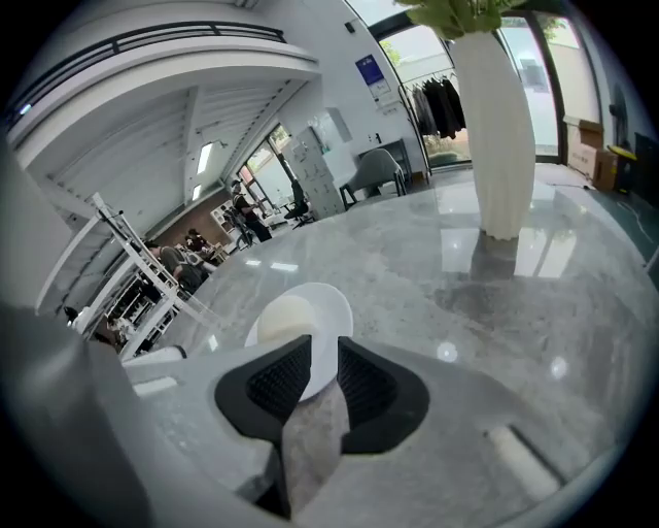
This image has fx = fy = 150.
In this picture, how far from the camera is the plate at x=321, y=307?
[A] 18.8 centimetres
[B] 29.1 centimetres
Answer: A
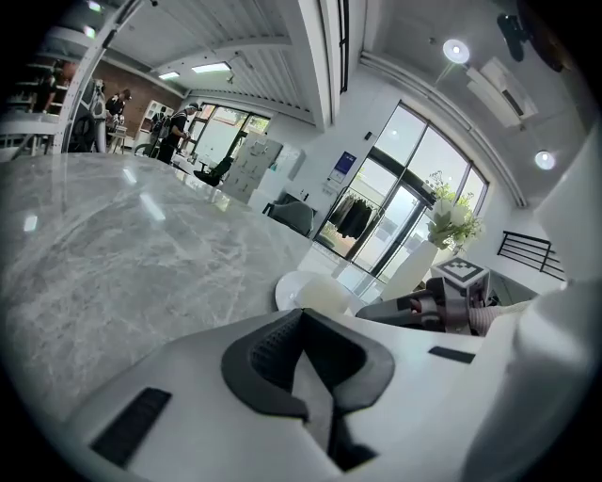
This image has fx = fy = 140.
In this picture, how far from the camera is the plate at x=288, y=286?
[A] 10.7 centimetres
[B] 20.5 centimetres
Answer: B
